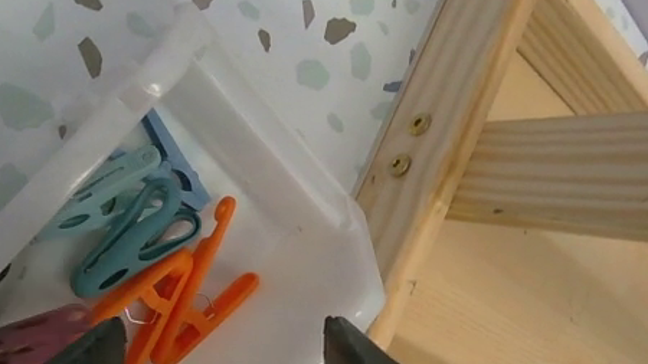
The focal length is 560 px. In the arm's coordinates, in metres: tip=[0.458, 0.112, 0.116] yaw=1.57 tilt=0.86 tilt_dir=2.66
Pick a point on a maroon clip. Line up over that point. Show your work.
Maroon clip: pixel (15, 347)
Where the gripper would land: (131, 273)
Gap right in the picture: about -0.044 m
Gap up in the picture: about -0.024 m
Picture right, in the arm's axes = (cos(yaw), sin(yaw)) = (cos(1.57), sin(1.57)) = (0.001, 1.000)
Picture up, in the arm's axes = (-sin(yaw), cos(yaw)) = (-1.000, 0.001)
Move = gap right * picture right + gap up * picture up = -0.044 * (0.001, 1.000) + (-0.024) * (-1.000, 0.001) = (0.024, -0.044) m
Goal = tip + move = (0.458, 0.112) + (0.024, -0.044) = (0.482, 0.068) m
Length of the move = sqrt(0.024^2 + (-0.044)^2) = 0.050 m
Lined up before the move (within 0.02 m)? 0.050 >= 0.02, so no
